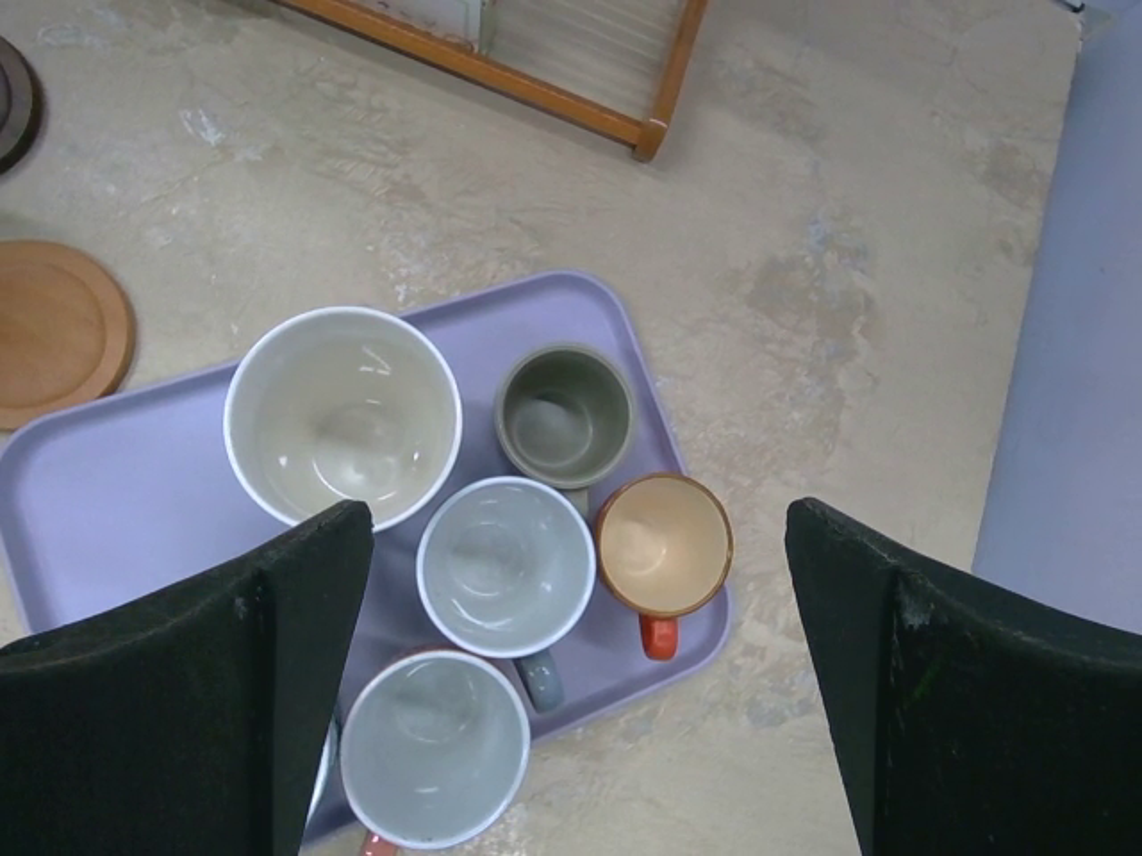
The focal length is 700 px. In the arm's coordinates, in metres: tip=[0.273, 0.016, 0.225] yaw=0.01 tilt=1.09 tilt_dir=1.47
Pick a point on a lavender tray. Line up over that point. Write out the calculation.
Lavender tray: at (125, 500)
Spot straight below the gripper: (498, 541)
Gap right in the image ≈ -0.172 m
Gap up in the image ≈ 0.019 m
Image right, in the arm's axes = (cos(yaw), sin(yaw)) = (cos(0.01), sin(0.01)) = (1.000, 0.010)
Image up, in the arm's axes = (-sin(yaw), cos(yaw)) = (-0.010, 1.000)
Move = gap right * image right + gap up * image up = -0.172 * (1.000, 0.010) + 0.019 * (-0.010, 1.000) = (-0.172, 0.017) m
Goal = tip + move = (0.273, 0.016) + (-0.172, 0.017) = (0.101, 0.033) m
Distance to move = sqrt((-0.172)^2 + 0.017^2) = 0.173 m
Lined up before moving (within 0.02 m)? 0.173 >= 0.02, so no
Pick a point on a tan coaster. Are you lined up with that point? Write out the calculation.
Tan coaster: at (65, 312)
Spot straight below the gripper: (498, 541)
Gap right in the image ≈ -0.204 m
Gap up in the image ≈ 0.106 m
Image right, in the arm's axes = (cos(yaw), sin(yaw)) = (cos(0.01), sin(0.01)) = (1.000, 0.010)
Image up, in the arm's axes = (-sin(yaw), cos(yaw)) = (-0.010, 1.000)
Move = gap right * image right + gap up * image up = -0.204 * (1.000, 0.010) + 0.106 * (-0.010, 1.000) = (-0.205, 0.104) m
Goal = tip + move = (0.273, 0.016) + (-0.205, 0.104) = (0.068, 0.120) m
Distance to move = sqrt((-0.205)^2 + 0.104^2) = 0.230 m
Lined up (within 0.02 m)? 0.230 >= 0.02, so no
